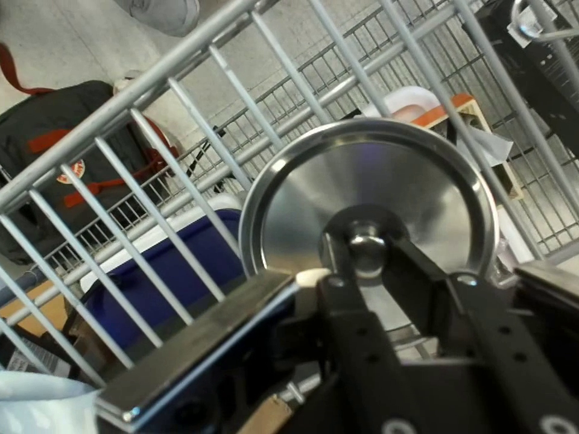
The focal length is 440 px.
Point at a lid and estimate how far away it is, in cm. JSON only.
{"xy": [379, 163], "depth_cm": 18.6}
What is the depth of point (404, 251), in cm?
15.2
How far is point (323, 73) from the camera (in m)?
0.82
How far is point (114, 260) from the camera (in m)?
0.69
